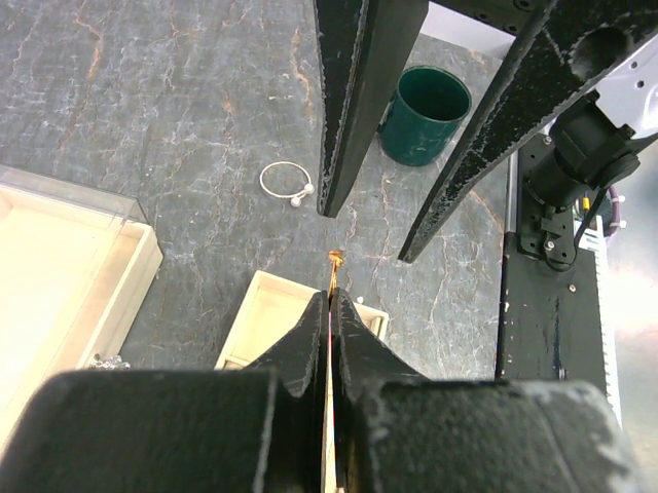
### How far away from the viewer does pixel 535,168 sit? In centimeters, please. Round it. Write numbers in words.
Fifty centimetres.

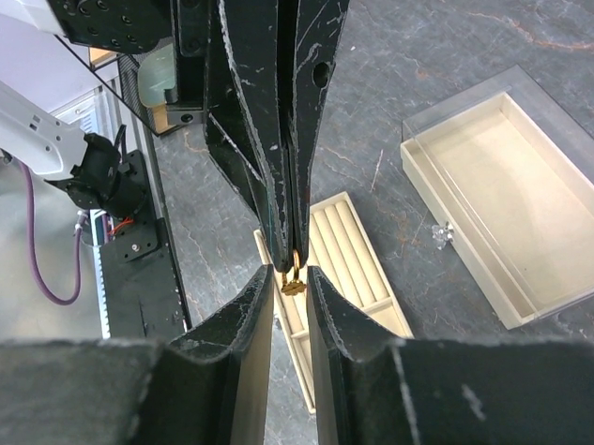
### How far away from the viewer does pixel 258,99 sit? In centimeters, please. Round it. Write numbers in words.
Fourteen centimetres.

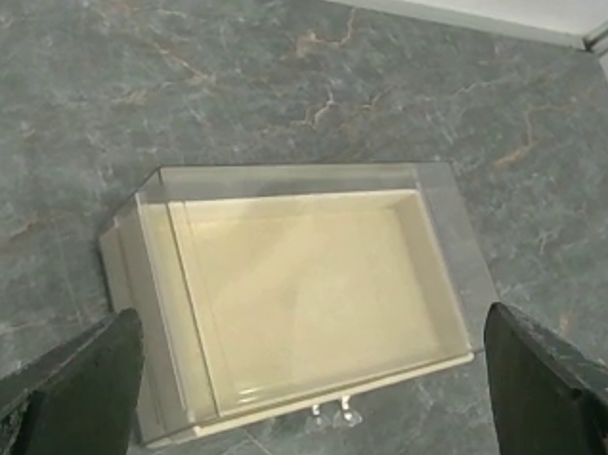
### How far away from the viewer does pixel 337,333 sit? In centimeters, please. Round it. Write numbers in words.
Fifty-one centimetres.

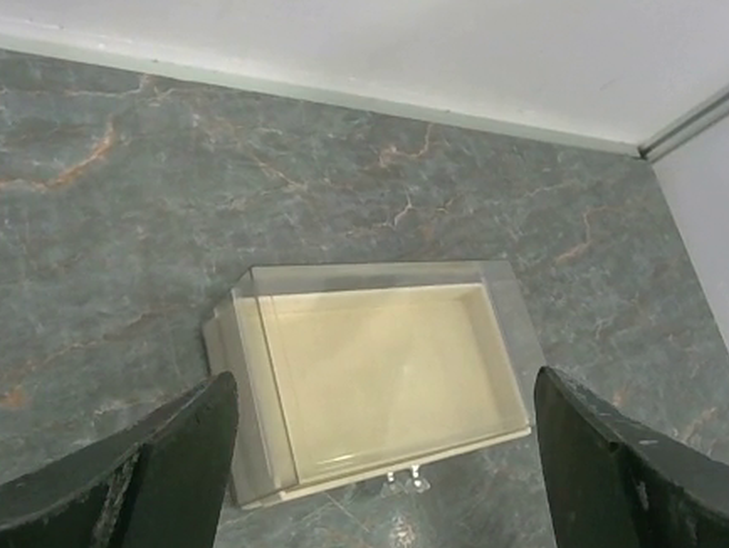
### How far away from the viewer does pixel 244,392 sit? In centimeters, please. Round it. Write numbers in words.
Forty-two centimetres.

